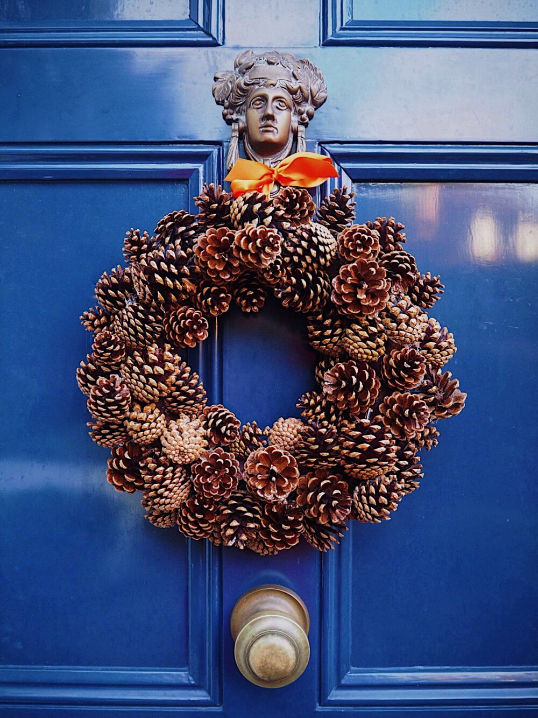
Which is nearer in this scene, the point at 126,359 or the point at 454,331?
the point at 126,359

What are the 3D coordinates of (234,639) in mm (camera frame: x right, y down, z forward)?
(-44, 363, 667)

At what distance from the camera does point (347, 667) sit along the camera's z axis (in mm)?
712

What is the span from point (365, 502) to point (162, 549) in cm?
30

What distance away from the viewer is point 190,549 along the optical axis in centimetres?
71

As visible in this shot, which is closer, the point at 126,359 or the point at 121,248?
the point at 126,359

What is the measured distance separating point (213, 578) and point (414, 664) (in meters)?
0.31

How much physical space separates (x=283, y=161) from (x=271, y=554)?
1.64ft

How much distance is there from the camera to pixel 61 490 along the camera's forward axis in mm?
716

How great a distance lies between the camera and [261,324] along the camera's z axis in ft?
2.28

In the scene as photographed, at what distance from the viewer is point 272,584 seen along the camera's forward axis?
699 millimetres

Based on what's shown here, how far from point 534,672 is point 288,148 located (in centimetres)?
79

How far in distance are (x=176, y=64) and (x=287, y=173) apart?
26 centimetres

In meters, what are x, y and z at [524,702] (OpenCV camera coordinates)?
(0.35, 0.48, 0.71)

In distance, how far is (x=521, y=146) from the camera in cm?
72

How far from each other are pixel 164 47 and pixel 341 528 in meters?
0.69

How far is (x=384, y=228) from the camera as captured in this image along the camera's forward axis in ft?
1.97

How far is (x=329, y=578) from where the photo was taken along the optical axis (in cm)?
71

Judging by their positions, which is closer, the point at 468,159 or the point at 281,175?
the point at 281,175

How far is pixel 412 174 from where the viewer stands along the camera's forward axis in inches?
28.0

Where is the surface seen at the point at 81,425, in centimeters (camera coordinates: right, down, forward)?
(-26, 9, 72)
